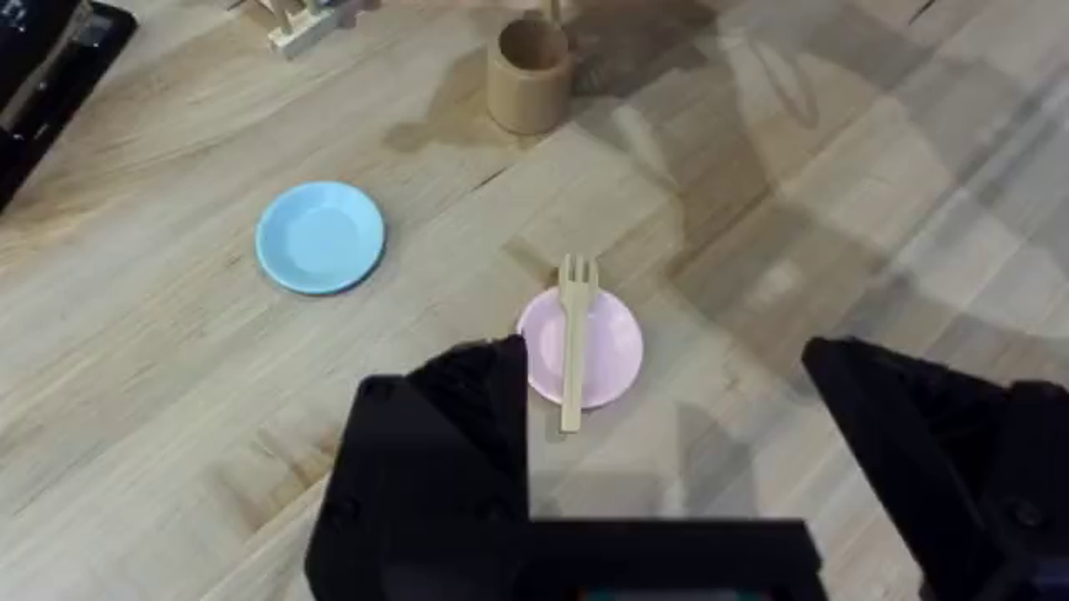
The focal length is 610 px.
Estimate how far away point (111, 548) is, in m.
0.325
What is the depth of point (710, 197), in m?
0.430
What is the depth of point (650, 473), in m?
0.360
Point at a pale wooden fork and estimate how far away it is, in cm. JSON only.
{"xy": [573, 339], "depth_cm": 37.5}
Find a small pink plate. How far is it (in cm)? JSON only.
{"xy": [605, 349], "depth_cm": 37.9}
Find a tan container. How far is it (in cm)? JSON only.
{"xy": [530, 75], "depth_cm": 38.5}
